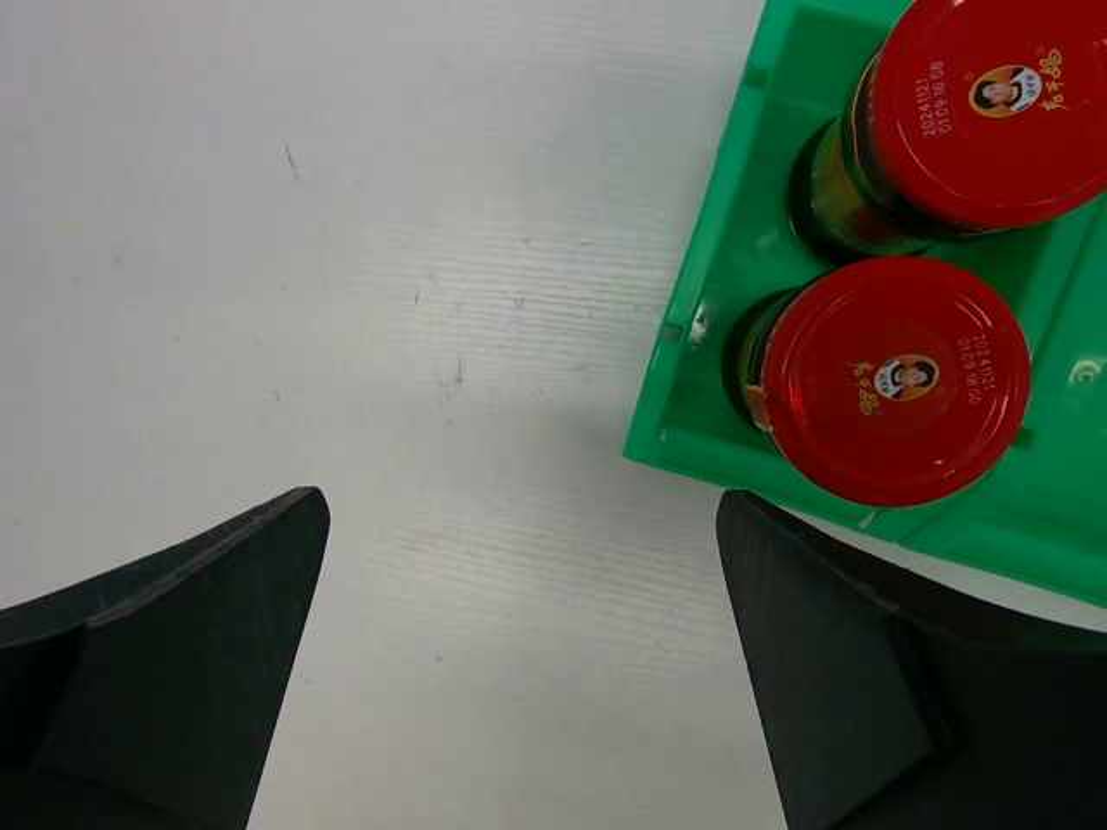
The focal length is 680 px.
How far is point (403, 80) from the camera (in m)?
0.318
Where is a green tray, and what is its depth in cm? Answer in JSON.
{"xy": [1055, 277], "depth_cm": 21.7}
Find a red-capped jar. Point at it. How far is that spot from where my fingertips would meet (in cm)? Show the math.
Where the fingertips would meet: at (521, 502), depth ~ 14.9 cm
Red-capped jar: at (883, 372), depth ~ 17.3 cm
Forward = object depth - fingertip depth = 17.3 - 14.9 = 2.4 cm
Right of the fingertips ~ 9.2 cm
Down from the fingertips ~ -3.1 cm
Straight-line distance = sqrt(forward**2 + right**2 + down**2) = sqrt(2.4**2 + 9.2**2 + (-3.1)**2) = 10.0 cm
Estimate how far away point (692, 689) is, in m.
0.330
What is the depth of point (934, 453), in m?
0.174
